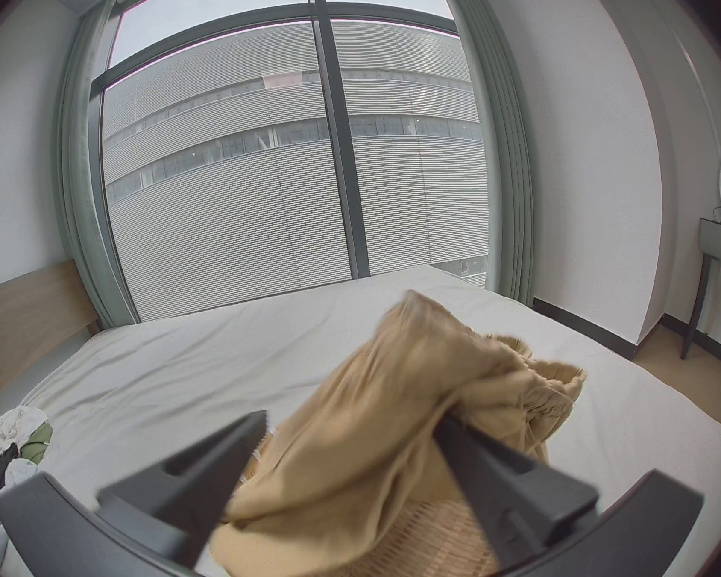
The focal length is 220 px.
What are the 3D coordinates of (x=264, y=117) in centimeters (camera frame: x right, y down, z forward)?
(-47.0, -87.4, 90.2)

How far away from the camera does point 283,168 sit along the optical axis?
99.8 cm

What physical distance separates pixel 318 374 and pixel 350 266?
797mm

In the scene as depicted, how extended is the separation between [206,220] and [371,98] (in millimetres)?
1051

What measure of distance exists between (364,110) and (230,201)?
0.814 metres

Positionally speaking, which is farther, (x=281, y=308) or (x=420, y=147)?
(x=420, y=147)

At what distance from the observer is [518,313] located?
568 mm

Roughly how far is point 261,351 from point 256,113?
1.150 metres

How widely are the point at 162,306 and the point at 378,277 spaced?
1222mm

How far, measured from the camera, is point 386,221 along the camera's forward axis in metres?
1.094

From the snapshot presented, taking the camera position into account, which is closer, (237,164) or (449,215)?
(237,164)

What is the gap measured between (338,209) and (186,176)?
2.734ft

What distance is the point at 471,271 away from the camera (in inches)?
49.23

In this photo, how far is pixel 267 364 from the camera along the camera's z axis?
0.478 m

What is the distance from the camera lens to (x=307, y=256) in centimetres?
112.8

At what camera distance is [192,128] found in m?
0.817

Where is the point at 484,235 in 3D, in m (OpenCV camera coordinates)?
(0.733, -0.319, 1.209)

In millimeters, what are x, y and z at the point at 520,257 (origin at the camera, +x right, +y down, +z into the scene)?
(956, -191, 1160)

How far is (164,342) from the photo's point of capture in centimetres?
62.7

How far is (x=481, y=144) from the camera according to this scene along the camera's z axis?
1070 mm

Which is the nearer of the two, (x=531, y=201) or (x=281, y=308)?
(x=281, y=308)
